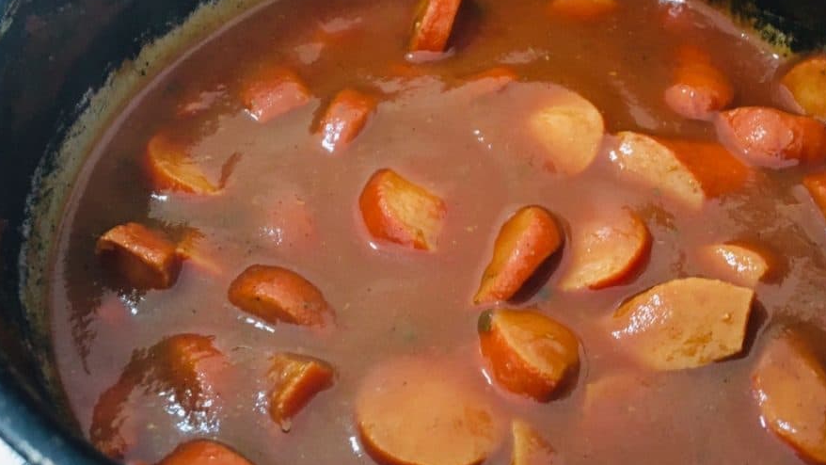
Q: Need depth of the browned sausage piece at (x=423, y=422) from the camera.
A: 32.3 cm
